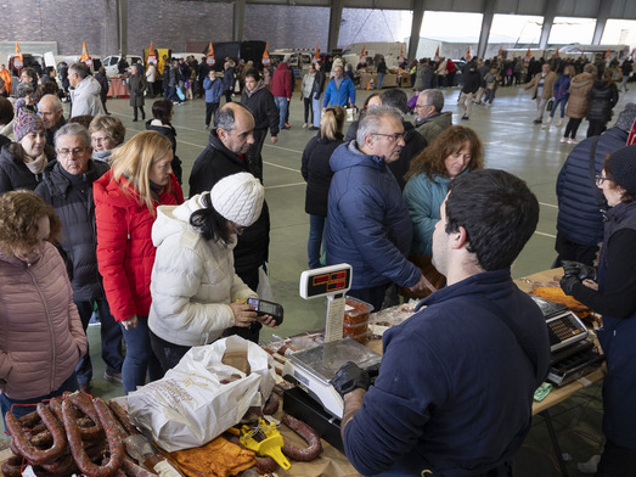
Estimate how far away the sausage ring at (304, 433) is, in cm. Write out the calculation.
Edges: (293, 416), (293, 460)
True size ≈ 17.6 cm
Size in the image = 460 - 416 = 44 px
Focal length ≈ 610 px
Distance from the camera = focal length * true size / size in the image = 610 * 17.6 / 44 = 244.0 cm
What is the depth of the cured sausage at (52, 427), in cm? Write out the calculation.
Edges: (37, 404), (50, 462)
True size ≈ 20.5 cm
Size in the image = sqrt((50 - 37)^2 + (462 - 404)^2) = 59 px
Distance from the camera = focal length * true size / size in the image = 610 * 20.5 / 59 = 211.9 cm
